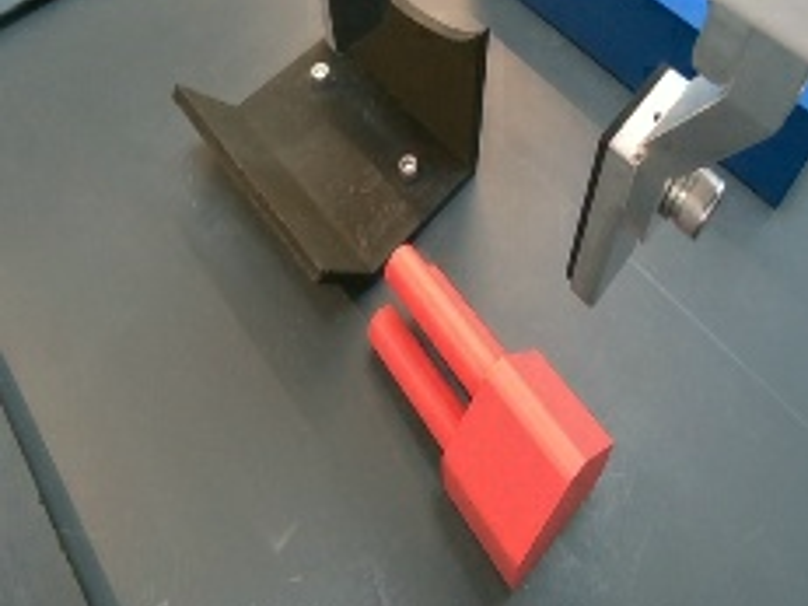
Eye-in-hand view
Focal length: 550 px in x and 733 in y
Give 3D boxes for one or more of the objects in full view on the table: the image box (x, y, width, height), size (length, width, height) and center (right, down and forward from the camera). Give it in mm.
- red plastic plug: [371, 245, 241, 343], [101, 51, 53], [27, 20, 222] mm

